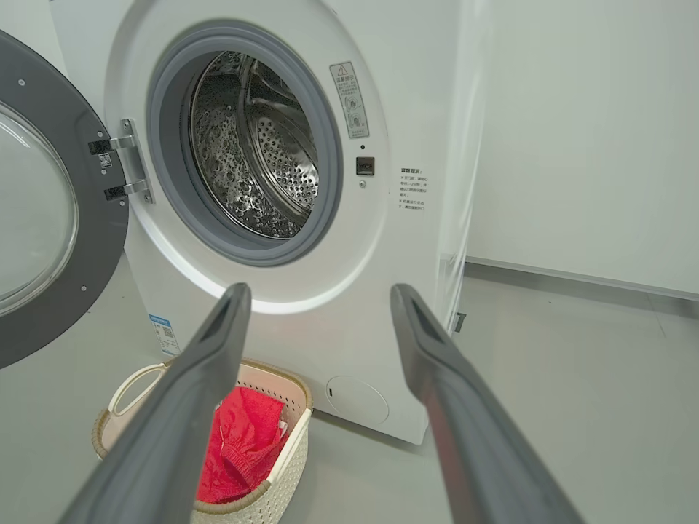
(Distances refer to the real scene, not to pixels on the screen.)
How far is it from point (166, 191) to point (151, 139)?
0.269ft

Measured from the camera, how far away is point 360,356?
1.748 ft

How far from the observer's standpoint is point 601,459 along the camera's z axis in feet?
1.926

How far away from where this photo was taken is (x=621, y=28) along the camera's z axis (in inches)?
29.72

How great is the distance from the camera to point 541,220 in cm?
95.4

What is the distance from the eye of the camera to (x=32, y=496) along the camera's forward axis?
1.557 ft

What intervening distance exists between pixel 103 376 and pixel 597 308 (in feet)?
4.020

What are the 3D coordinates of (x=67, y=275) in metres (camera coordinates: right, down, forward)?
(-0.415, 0.018, 0.472)

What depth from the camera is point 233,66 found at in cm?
59.5

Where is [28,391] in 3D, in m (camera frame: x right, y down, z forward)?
(-0.723, 0.290, 0.683)

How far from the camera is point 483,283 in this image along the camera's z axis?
1.113 meters

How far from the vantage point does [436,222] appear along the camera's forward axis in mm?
409

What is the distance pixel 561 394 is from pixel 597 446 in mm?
117

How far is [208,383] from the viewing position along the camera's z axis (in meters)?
0.072

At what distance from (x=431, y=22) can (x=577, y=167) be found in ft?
2.281

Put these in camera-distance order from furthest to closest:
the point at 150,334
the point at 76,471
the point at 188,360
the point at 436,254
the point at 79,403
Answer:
1. the point at 150,334
2. the point at 79,403
3. the point at 76,471
4. the point at 436,254
5. the point at 188,360

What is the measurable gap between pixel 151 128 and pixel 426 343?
58.3cm

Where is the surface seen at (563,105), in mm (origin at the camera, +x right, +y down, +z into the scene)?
(457, -336, 841)

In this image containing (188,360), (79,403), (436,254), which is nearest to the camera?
(188,360)

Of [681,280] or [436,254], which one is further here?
[681,280]

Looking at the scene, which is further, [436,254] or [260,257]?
[260,257]

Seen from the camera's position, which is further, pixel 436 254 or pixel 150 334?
pixel 150 334

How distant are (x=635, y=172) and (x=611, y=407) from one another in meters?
0.505
